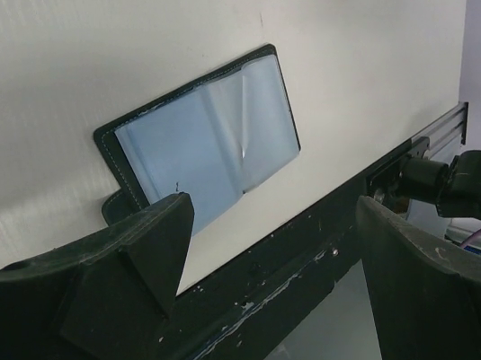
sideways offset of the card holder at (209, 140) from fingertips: 5 centimetres to the left.
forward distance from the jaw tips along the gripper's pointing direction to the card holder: 9 centimetres.
